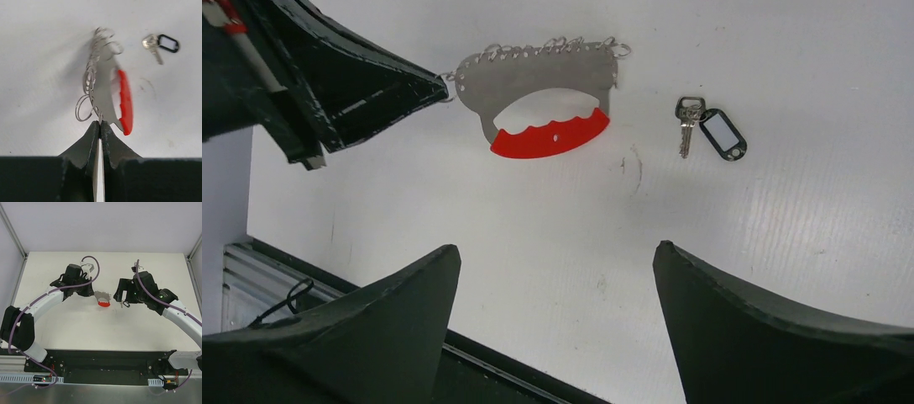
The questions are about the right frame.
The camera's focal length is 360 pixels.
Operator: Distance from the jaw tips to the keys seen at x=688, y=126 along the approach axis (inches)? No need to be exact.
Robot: Roughly 7 in.
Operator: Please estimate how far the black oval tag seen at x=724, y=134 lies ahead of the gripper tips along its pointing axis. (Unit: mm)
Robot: 155 mm in the pointing direction.
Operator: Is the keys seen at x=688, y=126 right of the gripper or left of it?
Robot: That's right.
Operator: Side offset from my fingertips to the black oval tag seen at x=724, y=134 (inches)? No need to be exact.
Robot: That's 6 in right.
